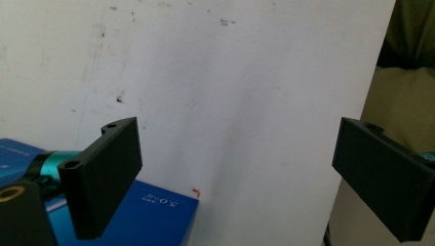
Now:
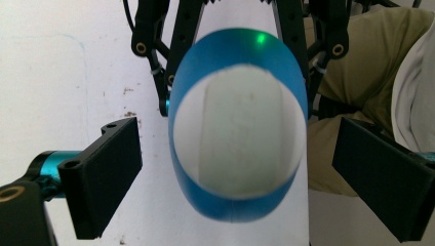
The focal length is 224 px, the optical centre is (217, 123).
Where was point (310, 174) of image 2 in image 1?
hidden
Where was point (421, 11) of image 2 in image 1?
out of view
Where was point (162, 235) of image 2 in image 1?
[169, 104]
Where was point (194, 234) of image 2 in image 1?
[208, 113]
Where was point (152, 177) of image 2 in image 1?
[177, 29]
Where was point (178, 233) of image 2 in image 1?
[189, 106]
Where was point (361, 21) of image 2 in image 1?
out of view
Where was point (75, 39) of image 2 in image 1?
out of view
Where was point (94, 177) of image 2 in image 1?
on the gripper
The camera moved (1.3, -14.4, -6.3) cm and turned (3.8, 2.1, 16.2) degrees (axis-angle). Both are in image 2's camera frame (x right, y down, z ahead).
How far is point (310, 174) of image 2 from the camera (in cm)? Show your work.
Match in image 1: hidden, so can't triangulate
Depth ≈ 42.1 cm
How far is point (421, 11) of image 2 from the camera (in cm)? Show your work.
Match in image 1: out of view, so can't triangulate
Depth ≈ 38.0 cm
